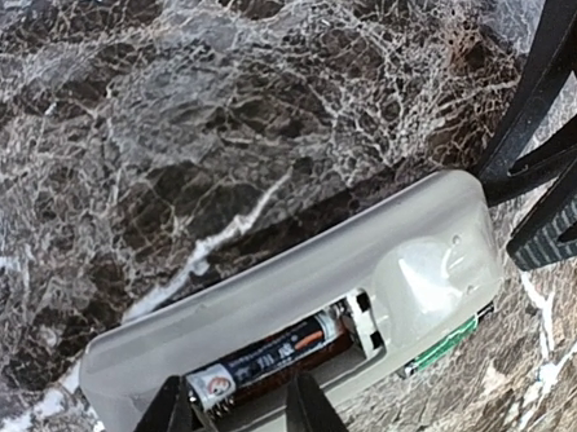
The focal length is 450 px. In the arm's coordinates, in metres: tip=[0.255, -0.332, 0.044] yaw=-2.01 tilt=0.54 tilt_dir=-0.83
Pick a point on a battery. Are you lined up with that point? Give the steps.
Battery: pixel (268, 356)
Where the gripper would land: (232, 379)
Offset right in the image ≈ 0.009 m
Offset up in the image ≈ 0.005 m
Image right, in the arm's axes = (cos(yaw), sin(yaw)) = (cos(-2.01), sin(-2.01)) = (-0.425, -0.905)
Image up, in the arm's axes = (-sin(yaw), cos(yaw)) = (0.905, -0.425)
Move = offset right × image right + offset up × image up = 0.009 × (-0.425, -0.905) + 0.005 × (0.905, -0.425) = (0.001, -0.010) m
Target = tip + move = (0.255, -0.332) + (0.001, -0.010) = (0.256, -0.342) m
Length of the move = √(0.001² + (-0.010)²) = 0.010 m
Lined up (within 0.02 m)? 0.010 < 0.02, so yes
